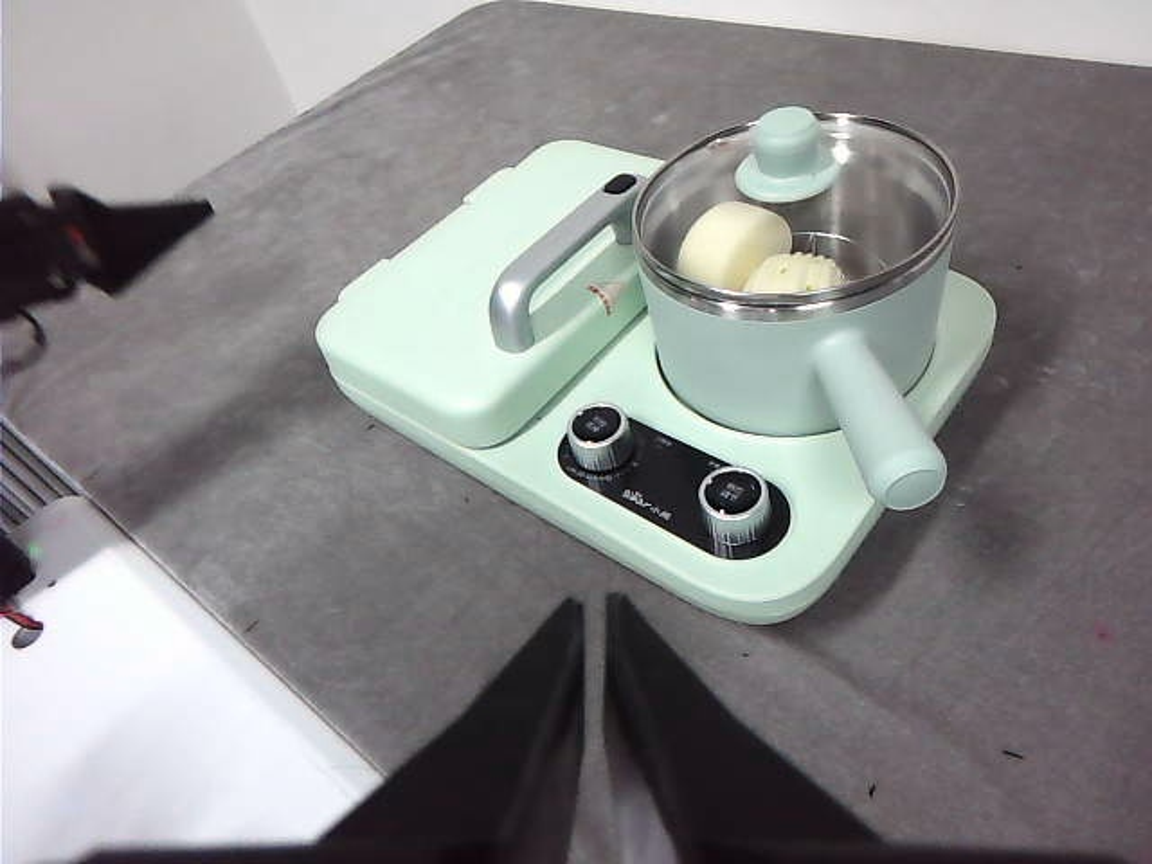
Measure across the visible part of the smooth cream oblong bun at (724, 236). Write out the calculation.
True size ≈ 4.2 cm
Edge pixels: (704, 212), (752, 271)
Size in the image = sqrt((752 - 704)^2 + (271 - 212)^2) = 76 px
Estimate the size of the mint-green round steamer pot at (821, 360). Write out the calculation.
True size ≈ 15.5 cm
Edge pixels: (786, 433), (799, 108)
Size in the image = sqrt((799 - 786)^2 + (433 - 108)^2) = 325 px
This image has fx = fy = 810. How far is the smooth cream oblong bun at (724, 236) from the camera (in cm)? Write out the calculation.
Distance = focal length * true size / size in the image = 810 * 4.2 / 76 = 44.8 cm
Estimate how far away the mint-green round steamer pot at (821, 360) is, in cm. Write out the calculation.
Distance = focal length * true size / size in the image = 810 * 15.5 / 325 = 38.6 cm
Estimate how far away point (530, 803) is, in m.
0.077
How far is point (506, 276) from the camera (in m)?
0.449
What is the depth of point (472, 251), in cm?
53.3
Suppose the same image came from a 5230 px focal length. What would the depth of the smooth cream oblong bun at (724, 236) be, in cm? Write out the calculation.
Distance = focal length * true size / size in the image = 5230 * 4.2 / 76 = 289.0 cm
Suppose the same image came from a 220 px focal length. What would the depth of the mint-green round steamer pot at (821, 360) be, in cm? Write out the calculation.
Distance = focal length * true size / size in the image = 220 * 15.5 / 325 = 10.5 cm
